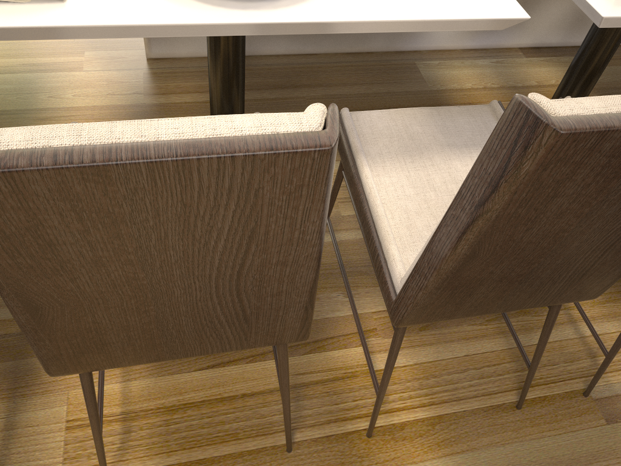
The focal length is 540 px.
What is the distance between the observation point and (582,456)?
1.23 meters

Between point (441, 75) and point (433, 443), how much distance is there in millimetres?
1448

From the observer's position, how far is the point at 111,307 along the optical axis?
66 centimetres

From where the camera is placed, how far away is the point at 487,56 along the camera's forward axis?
229 cm

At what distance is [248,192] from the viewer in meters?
0.52

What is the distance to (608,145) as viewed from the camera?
22.6 inches

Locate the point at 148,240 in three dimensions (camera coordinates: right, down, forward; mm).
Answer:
(-167, 31, 553)

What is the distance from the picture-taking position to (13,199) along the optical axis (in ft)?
1.51

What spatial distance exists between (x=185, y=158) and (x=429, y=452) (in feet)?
3.33

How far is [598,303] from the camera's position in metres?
1.51

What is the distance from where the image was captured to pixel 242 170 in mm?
488

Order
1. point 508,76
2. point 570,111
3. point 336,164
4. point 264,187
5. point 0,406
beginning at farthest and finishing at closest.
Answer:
point 508,76, point 336,164, point 0,406, point 570,111, point 264,187

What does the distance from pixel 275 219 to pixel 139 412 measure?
2.75 ft

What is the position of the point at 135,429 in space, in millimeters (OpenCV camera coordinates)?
(-381, 476, 1169)

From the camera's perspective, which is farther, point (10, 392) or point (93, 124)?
point (10, 392)

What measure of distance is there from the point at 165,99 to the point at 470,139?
45.0 inches

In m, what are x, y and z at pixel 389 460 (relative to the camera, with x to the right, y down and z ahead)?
(0.17, 0.55, 1.18)

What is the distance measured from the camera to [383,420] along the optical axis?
1237 millimetres

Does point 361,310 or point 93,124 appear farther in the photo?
point 361,310

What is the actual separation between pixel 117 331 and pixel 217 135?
0.38 meters

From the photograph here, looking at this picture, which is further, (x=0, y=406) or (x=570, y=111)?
(x=0, y=406)

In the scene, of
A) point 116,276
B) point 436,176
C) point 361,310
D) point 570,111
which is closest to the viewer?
point 570,111

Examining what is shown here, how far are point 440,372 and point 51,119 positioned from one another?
1.43 m
